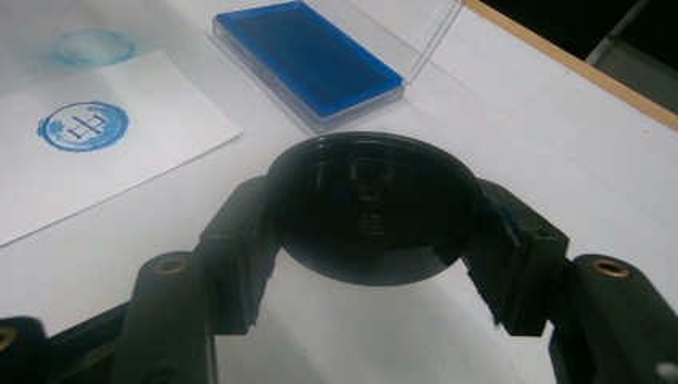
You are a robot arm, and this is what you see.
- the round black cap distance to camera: 9.1 cm
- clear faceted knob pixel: no clear faceted knob in view
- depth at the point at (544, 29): 149.4 cm
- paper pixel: (120, 170)
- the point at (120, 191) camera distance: 17.8 cm
